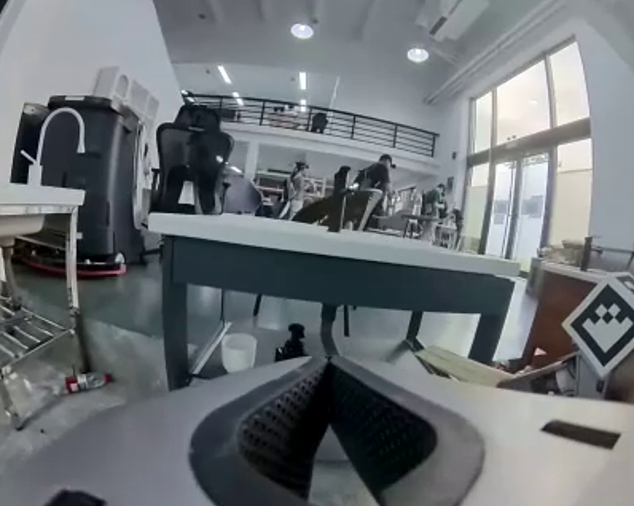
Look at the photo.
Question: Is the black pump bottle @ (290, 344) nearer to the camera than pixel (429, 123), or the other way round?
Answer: The black pump bottle @ (290, 344) is closer.

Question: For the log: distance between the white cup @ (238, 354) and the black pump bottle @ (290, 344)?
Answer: Straight line: 0.4 ft.

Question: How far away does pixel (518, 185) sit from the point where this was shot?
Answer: 12.4 ft from the camera.

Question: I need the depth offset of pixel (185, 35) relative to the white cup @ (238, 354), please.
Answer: Pixel (185, 35) is farther by 14.6 ft.

